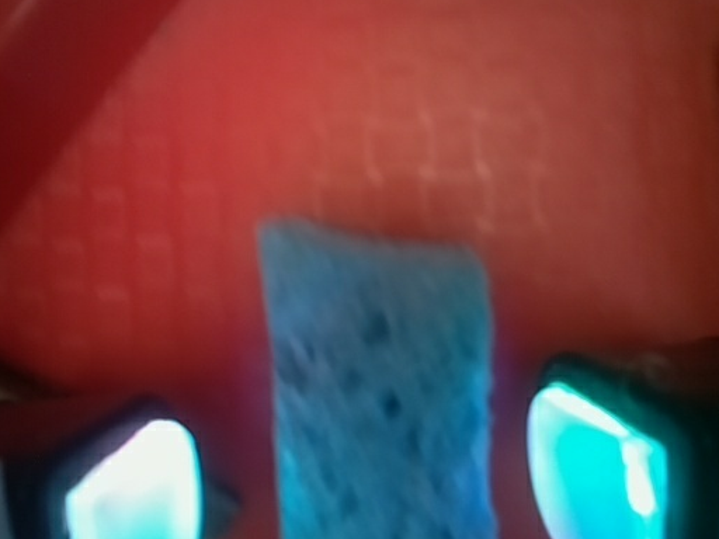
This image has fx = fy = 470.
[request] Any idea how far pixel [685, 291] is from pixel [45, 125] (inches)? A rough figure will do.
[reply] About 4 inches apart.
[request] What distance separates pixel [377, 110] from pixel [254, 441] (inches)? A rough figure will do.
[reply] About 2 inches.
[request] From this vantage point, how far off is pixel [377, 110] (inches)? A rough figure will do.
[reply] It's about 3 inches away.
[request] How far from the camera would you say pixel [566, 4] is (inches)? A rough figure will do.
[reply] Depth: 3 inches.
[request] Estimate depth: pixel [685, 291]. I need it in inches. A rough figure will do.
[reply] Pixel [685, 291] sits about 3 inches away.
